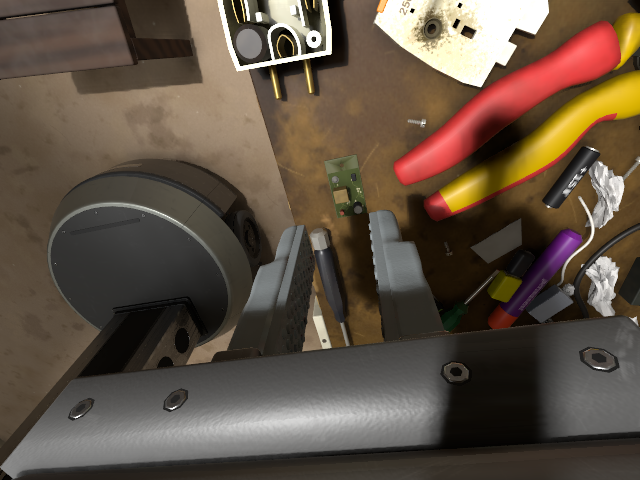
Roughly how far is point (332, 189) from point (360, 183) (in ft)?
0.061

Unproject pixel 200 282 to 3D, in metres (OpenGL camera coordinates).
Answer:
(-0.303, -0.108, -0.868)

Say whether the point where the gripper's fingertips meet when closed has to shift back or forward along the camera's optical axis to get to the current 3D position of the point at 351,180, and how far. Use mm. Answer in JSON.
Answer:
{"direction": "forward", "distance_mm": 69}

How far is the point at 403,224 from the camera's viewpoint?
0.773ft

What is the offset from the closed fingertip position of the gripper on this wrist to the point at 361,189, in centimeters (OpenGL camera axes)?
(1.8, 3.2, -7.1)

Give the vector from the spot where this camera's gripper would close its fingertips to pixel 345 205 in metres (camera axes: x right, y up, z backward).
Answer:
(0.008, 0.022, -0.078)

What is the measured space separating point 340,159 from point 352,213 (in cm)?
3.8

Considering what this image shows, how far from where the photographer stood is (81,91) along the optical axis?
0.903 meters

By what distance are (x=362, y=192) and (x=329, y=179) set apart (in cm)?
2.3

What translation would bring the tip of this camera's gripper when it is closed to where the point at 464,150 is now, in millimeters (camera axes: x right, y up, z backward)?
(72, 49, -40)

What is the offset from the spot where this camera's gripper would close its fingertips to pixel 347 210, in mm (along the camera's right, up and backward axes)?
(9, 19, -79)

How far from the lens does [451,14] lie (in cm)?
16.6

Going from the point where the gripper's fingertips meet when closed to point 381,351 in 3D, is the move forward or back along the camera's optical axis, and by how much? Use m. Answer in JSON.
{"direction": "back", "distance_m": 0.090}

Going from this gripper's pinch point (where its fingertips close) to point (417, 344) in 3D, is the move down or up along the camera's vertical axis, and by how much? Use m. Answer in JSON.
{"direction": "down", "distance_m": 0.020}

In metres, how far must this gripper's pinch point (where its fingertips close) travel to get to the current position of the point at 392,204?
0.089

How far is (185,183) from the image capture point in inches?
33.17

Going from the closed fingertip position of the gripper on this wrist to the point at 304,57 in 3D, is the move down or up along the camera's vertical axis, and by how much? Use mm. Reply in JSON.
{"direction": "up", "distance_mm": 88}

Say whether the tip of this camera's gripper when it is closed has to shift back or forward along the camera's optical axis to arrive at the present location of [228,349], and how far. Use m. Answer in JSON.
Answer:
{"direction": "back", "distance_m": 0.061}

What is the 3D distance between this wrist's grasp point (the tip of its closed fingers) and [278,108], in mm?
99

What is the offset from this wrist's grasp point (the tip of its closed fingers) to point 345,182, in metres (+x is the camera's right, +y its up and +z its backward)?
(0.007, 0.036, -0.070)
